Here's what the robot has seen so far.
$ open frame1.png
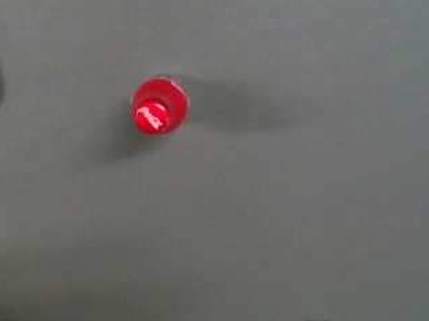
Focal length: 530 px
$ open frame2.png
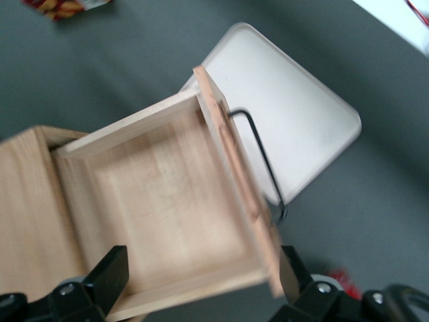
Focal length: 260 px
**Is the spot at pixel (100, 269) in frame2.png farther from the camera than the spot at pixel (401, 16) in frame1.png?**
No.

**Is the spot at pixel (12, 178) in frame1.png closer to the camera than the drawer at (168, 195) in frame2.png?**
No.

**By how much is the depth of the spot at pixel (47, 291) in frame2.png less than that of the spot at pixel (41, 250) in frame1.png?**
28 cm.

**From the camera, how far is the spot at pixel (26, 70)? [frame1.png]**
58 cm.

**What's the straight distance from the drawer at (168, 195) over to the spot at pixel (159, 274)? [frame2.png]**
12 cm.

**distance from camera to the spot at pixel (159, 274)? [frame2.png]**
39 cm.

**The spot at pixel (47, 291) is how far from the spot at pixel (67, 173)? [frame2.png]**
16 cm.

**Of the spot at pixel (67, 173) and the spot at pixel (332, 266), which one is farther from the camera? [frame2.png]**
The spot at pixel (332, 266).

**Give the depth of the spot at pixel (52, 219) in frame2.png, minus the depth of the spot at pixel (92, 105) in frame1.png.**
-25 cm.

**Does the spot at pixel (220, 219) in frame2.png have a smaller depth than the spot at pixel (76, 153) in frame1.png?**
Yes.

